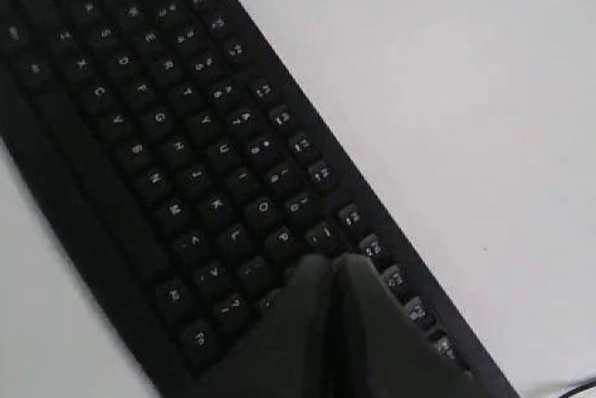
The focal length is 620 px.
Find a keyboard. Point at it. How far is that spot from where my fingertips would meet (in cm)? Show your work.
Where the fingertips would meet: pixel (334, 333), depth ≈ 12.0 cm
Keyboard: pixel (180, 165), depth ≈ 32.2 cm
Ahead = object depth − fingertip depth = 32.2 − 12.0 = 20.2 cm
Right of the fingertips ≈ -7.7 cm
Down from the fingertips ≈ -3.0 cm
Straight-line distance = √(ahead² + right² + down²) = √(20.2² + (-7.7)² + (-3.0)²) = 21.8 cm
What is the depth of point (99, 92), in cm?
32.8
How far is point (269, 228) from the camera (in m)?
0.315
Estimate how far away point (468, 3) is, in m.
0.400
